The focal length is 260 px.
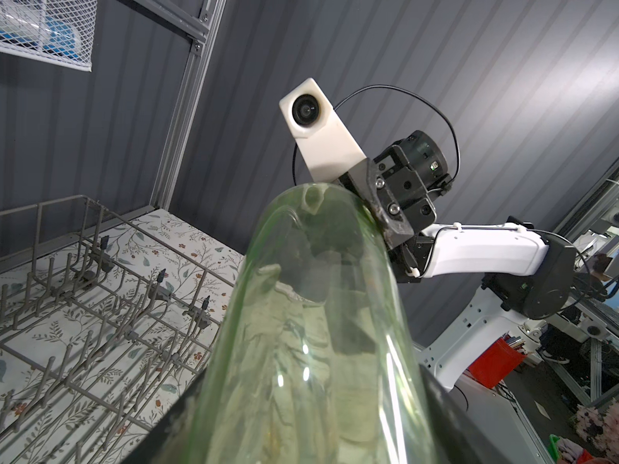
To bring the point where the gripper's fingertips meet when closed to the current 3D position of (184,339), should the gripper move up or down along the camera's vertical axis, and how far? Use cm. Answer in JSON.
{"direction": "down", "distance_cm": 12.5}

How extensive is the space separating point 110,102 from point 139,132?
107mm

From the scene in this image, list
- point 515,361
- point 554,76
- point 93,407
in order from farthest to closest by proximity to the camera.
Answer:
point 515,361, point 554,76, point 93,407

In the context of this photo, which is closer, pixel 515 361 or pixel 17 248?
pixel 17 248

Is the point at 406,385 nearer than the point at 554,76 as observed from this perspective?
Yes

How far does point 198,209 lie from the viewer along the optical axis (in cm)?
80.4

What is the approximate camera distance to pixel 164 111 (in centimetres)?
65.2

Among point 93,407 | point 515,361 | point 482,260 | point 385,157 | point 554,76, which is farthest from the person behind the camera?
point 515,361

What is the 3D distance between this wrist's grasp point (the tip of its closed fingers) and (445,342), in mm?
448

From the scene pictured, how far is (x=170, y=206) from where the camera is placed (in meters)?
0.815

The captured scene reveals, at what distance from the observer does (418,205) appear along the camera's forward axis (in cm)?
19.4

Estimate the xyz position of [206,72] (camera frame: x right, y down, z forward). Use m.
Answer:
(-0.265, -0.385, 0.673)

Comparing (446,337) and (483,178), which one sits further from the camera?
(483,178)

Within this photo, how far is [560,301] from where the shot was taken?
0.350 m

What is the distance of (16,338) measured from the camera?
36.6 centimetres

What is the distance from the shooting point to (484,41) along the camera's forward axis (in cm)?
56.6

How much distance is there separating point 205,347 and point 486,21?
85.6 centimetres

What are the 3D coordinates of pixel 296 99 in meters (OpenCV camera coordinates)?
(-0.009, -0.089, 0.187)

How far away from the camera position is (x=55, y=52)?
270 mm

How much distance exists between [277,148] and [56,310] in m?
0.537

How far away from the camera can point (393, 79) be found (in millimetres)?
616

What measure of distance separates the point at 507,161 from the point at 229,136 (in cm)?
72.0

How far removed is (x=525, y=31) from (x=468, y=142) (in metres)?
0.225

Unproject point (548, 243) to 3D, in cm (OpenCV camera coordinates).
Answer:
(31.3, 1.4, 33.6)

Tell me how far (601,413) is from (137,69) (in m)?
3.668

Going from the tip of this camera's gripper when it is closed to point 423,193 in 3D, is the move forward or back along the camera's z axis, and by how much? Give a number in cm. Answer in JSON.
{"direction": "forward", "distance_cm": 10.5}

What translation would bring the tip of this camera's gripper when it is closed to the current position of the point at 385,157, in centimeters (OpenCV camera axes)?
(5.9, -10.5, 11.0)
